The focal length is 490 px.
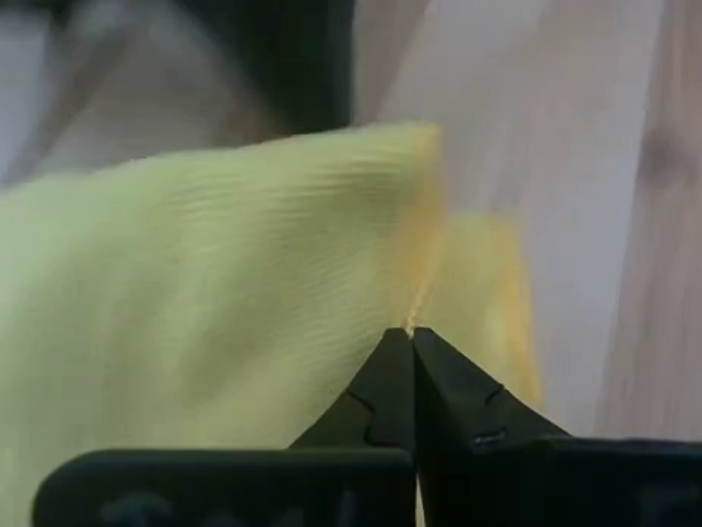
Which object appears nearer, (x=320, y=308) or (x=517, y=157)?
(x=320, y=308)

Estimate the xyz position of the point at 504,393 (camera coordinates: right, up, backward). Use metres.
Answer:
(0.023, -0.020, -0.074)

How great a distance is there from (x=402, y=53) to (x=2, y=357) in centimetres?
15.4

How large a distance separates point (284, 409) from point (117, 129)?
10.5 centimetres

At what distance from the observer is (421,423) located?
8.5 cm

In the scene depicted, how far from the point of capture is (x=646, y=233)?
151mm

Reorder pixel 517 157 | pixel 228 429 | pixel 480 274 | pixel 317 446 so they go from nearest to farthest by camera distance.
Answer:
pixel 317 446, pixel 228 429, pixel 480 274, pixel 517 157

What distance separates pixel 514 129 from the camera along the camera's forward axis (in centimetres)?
16.5

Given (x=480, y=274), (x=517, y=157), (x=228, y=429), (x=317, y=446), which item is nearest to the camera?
(x=317, y=446)

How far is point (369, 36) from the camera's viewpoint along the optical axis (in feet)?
0.59

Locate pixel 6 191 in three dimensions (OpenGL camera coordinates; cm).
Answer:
(-10.3, 2.2, -14.6)

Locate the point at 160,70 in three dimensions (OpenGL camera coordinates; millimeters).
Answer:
(-65, 66, -167)

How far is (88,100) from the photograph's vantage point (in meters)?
0.16

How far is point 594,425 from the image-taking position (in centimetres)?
12.7

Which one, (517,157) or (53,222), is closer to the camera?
(53,222)

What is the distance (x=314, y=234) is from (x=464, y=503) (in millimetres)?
72

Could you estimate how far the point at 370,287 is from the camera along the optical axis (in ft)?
0.41

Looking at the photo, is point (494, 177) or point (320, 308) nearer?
point (320, 308)

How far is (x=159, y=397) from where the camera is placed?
4.67 inches

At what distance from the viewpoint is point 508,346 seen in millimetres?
132

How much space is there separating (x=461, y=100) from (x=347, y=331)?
95 mm

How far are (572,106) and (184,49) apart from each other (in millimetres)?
138

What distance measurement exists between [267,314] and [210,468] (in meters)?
0.09
